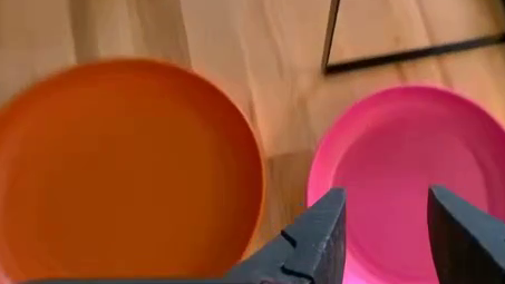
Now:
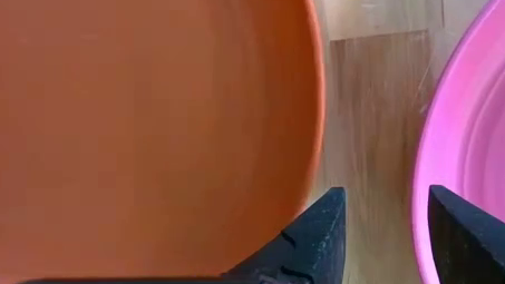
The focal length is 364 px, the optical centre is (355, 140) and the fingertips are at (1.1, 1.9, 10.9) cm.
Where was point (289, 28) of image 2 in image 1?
[248, 152]
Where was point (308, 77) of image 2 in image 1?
[257, 174]
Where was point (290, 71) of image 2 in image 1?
[249, 171]
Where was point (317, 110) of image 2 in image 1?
[261, 194]
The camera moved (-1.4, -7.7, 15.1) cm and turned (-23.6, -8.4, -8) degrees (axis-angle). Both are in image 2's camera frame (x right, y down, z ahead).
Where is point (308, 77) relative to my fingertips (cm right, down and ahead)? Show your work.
Match in image 1: (257, 174)
Lens distortion: small
Without the rotation = (257, 174) rotated by (23.6, 8.4, 8) degrees = (316, 10)
Shift in y = 10 - 77 = -67 px
Pixels from centre = 10 - 140 = -130 px
Depth = (focal length * move down - pixels from centre * move ahead) / shift = (364 * (-7.7) - (-130) * 15.1) / (-67) = (-2802.8 - (-1963)) / (-67) = -839.8 / (-67) = 12.5 cm
Right of the camera = (x - centre x) * depth / focal length = (308 - 355) * 12.5 / 364 = -1.6 cm
Down from the camera = (y - centre y) * depth / focal length = (77 - 140) * 12.5 / 364 = -2.2 cm
Offset = (right, down, depth) - fingertips = (-1.6, -2.2, 12.5) - (1.1, 1.9, 10.9) = (-2.7, -4.1, 1.6) cm
Between the fingers? no
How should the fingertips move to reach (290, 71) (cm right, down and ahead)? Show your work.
Match in image 1: (249, 171)
Lens distortion: small
Without the rotation = (249, 171) rotated by (23.6, 8.4, 8) degrees = (308, 6)
Shift in y = 6 - 71 = -65 px
Pixels from centre = 6 - 140 = -134 px
Depth = (focal length * move down - pixels from centre * move ahead) / shift = (364 * (-7.7) - (-134) * 15.1) / (-65) = (-2802.8 - (-2023.4)) / (-65) = -779.4 / (-65) = 12.0 cm
Right of the camera = (x - centre x) * depth / focal length = (290 - 355) * 12.0 / 364 = -2.1 cm
Down from the camera = (y - centre y) * depth / focal length = (71 - 140) * 12.0 / 364 = -2.3 cm
Offset = (right, down, depth) - fingertips = (-2.1, -2.3, 12.0) - (1.1, 1.9, 10.9) = (-3.2, -4.2, 1.1) cm
Between the fingers? no
